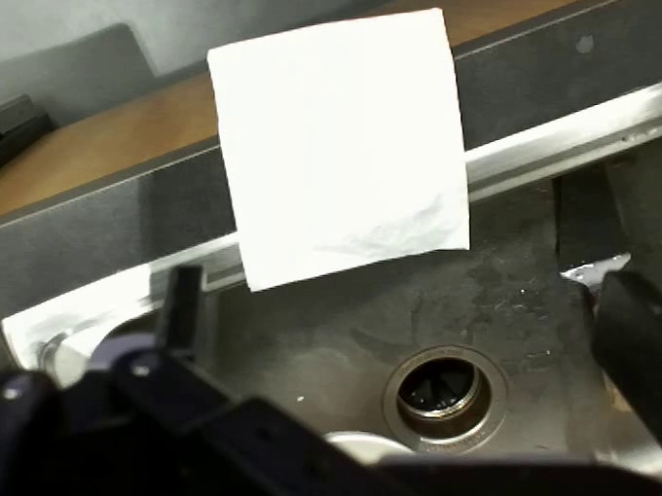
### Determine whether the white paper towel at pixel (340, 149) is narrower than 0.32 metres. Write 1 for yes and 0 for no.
1

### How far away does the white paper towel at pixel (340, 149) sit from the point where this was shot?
0.431 metres.

